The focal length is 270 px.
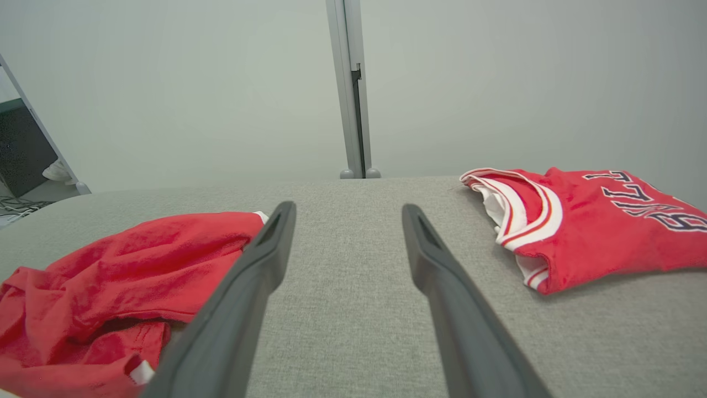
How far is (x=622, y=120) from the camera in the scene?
0.55m

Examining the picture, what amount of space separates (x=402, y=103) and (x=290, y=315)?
52.7cm

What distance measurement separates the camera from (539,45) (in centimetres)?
50.8

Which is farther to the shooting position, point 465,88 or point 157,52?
point 157,52

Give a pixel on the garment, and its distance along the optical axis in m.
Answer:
(110, 276), 0.199 m

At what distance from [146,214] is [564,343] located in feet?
1.67

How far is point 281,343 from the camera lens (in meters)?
0.20

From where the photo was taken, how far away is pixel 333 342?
7.64 inches

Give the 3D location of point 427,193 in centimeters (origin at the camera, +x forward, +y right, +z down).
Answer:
(36.2, 10.2, -0.3)

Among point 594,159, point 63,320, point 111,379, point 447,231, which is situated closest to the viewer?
point 111,379

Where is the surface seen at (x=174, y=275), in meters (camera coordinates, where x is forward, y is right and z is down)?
(0.206, -0.137, 0.061)

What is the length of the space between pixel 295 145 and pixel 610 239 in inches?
24.99

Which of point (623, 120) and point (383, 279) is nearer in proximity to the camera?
point (383, 279)

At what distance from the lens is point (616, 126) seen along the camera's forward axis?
0.56 m

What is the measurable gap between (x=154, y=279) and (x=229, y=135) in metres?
0.59

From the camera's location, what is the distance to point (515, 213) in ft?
0.83

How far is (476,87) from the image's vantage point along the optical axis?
1.857 ft

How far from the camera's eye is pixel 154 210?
1.326 ft
